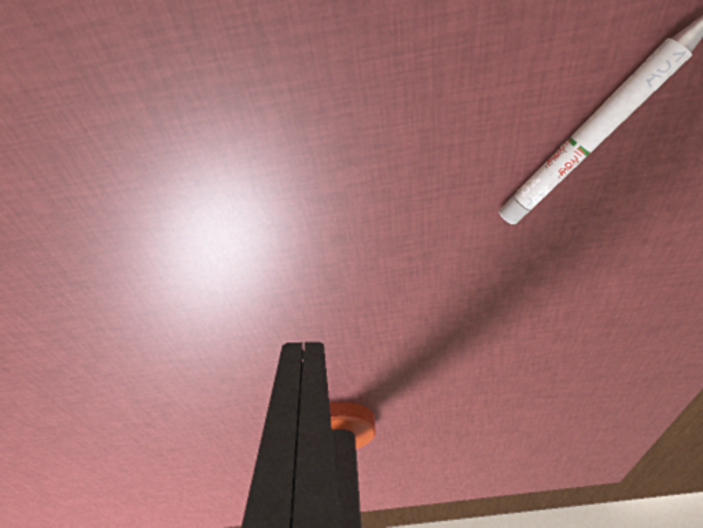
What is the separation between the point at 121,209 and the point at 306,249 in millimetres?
127

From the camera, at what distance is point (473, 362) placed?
1.334ft

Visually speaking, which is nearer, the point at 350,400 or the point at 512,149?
the point at 512,149

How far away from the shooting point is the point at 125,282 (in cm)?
30.3

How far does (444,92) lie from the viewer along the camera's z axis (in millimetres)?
221

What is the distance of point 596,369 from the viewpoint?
0.430 meters

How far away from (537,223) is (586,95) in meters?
0.092

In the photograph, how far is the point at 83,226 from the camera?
10.49 inches

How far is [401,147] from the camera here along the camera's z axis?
24.2 cm

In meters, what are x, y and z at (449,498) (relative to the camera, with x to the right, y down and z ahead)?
(0.174, 0.416, 0.693)

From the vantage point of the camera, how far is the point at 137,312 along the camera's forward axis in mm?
327

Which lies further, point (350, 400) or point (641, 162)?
point (350, 400)

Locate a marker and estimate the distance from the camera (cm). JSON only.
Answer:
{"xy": [606, 120], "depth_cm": 22.4}

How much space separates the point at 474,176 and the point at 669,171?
135 mm

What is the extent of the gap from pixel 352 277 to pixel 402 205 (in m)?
0.076

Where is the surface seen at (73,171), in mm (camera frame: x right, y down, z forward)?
(-171, -57, 239)

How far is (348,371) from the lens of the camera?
0.405 m

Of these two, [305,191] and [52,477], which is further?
[52,477]
